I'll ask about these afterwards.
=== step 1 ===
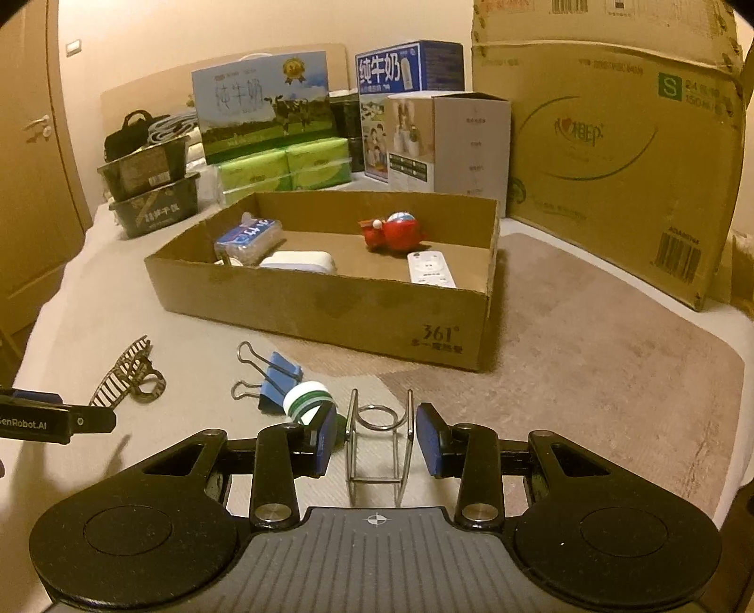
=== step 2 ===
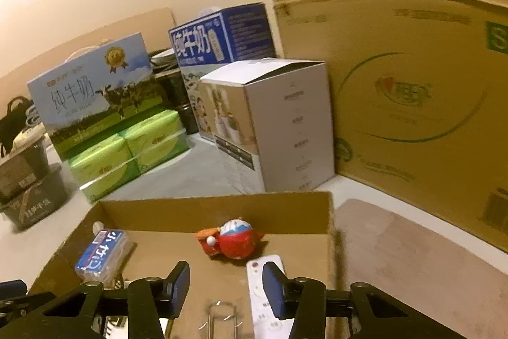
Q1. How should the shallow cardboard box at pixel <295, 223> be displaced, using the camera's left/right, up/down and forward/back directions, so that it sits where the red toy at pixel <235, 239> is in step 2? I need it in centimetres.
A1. left: 7.2cm, down: 1.5cm, back: 2.4cm

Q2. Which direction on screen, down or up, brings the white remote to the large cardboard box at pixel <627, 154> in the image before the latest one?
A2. up

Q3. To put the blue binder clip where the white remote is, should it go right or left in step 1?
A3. right

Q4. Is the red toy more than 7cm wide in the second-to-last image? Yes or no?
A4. no

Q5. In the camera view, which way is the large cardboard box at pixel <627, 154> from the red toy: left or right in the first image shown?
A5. right

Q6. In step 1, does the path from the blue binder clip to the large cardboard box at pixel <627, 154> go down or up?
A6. up

